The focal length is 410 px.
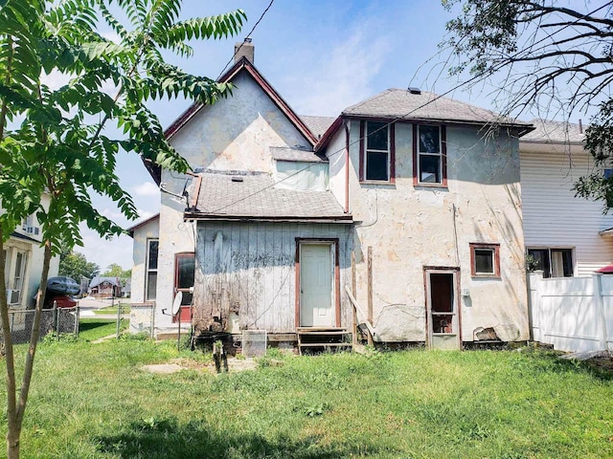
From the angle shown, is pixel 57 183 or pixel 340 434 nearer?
pixel 57 183

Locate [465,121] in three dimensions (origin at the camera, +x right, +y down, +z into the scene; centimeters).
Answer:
(460, -313, 1194)

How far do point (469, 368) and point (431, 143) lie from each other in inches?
262

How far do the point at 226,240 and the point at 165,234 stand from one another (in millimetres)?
3283

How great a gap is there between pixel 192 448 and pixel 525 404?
4840 millimetres

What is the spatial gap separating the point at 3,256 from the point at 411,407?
5432mm

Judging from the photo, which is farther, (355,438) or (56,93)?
(355,438)

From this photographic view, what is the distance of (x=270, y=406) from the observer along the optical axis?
20.1 feet

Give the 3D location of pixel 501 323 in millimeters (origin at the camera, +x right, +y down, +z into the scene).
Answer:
(5625, 2723, 11875)

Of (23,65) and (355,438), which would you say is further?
(355,438)

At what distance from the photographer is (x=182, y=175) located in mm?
13773

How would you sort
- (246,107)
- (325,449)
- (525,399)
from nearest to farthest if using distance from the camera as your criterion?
(325,449), (525,399), (246,107)

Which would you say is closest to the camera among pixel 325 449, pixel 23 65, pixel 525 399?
pixel 23 65

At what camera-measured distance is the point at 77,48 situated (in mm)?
2799

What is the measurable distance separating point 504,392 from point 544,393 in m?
0.62

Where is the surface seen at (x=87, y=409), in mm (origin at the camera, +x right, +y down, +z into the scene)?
(-3096, 2554, 5820)

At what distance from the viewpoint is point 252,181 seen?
1379cm

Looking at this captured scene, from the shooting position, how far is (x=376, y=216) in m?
11.7

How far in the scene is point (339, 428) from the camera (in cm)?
525

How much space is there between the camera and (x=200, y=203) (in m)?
11.5

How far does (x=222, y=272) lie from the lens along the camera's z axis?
1098 cm

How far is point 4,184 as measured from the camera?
268cm

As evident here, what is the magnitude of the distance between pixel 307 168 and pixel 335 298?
178 inches
